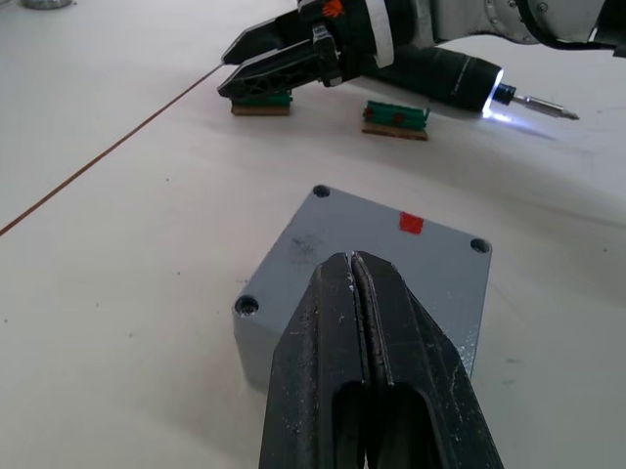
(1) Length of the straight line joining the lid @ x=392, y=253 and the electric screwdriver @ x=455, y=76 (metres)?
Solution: 0.227 m
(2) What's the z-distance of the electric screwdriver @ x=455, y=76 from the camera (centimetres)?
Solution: 30.9 cm
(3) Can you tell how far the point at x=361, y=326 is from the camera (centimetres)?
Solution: 6.8 cm
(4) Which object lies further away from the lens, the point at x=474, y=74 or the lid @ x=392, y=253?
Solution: the point at x=474, y=74
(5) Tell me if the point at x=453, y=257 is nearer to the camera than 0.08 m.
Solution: no
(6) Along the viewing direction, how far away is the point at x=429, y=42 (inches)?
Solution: 10.5 in
